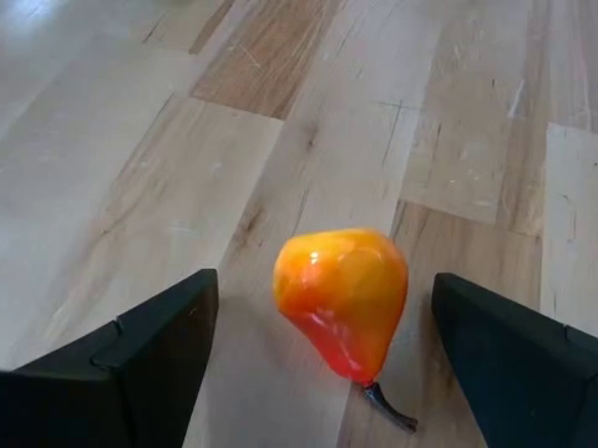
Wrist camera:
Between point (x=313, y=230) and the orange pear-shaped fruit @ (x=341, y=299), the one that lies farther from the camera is point (x=313, y=230).
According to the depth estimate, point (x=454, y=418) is 9.7cm from the camera.
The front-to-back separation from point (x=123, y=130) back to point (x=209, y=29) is 2.8cm.
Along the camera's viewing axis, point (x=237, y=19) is 17.0cm out.
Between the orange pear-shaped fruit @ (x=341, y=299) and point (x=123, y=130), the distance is 10.0cm.
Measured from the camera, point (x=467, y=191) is 13.0cm away.
